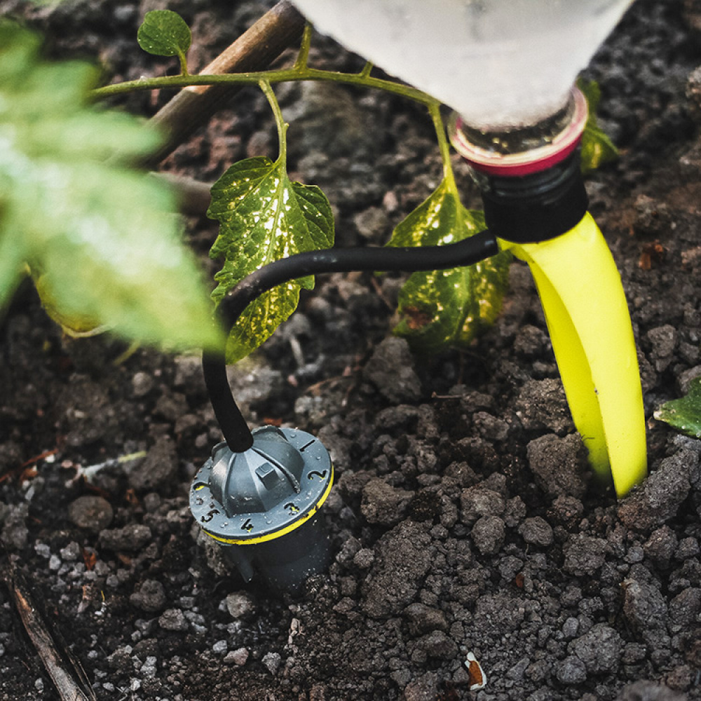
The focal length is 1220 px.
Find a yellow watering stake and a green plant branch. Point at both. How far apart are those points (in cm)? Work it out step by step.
Yellow watering stake: pixel (592, 348), depth ≈ 29.5 cm
Green plant branch: pixel (268, 77), depth ≈ 32.2 cm
Gap across the image ≈ 10.7 cm
Depth gap = 32.2 - 29.5 = 2.7 cm
Total distance = √(gap across the image² + depth gap²) = √(10.7² + 2.7²) = 11.0 cm
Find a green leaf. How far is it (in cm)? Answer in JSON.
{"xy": [263, 240], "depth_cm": 31.1}
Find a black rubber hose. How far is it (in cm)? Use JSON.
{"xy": [317, 267], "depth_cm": 28.1}
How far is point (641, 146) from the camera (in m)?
0.428
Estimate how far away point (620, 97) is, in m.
0.444
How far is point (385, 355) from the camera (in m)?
0.371
